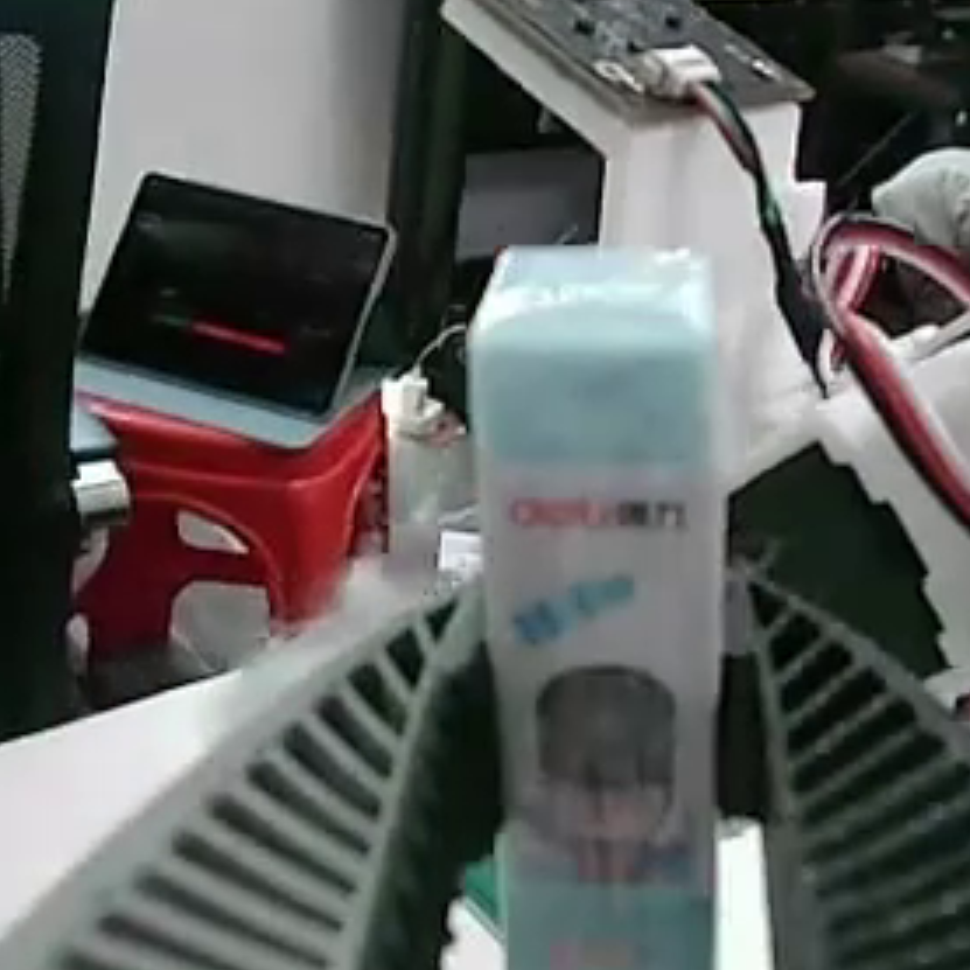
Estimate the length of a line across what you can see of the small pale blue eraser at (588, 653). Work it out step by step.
Actual size ≈ 1.7 cm
Edges: (492, 653), (719, 653)
Size in the image = 719 - 492 = 227 px
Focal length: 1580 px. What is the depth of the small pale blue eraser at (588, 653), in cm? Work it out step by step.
Depth = focal length × actual size / size in the image = 1580 × 1.7 / 227 = 11.8 cm
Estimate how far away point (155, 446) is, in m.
1.268
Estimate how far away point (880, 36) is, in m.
2.137
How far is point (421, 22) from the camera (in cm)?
221.3
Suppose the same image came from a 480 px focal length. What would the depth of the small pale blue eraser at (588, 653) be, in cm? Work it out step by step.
Depth = focal length × actual size / size in the image = 480 × 1.7 / 227 = 3.6 cm
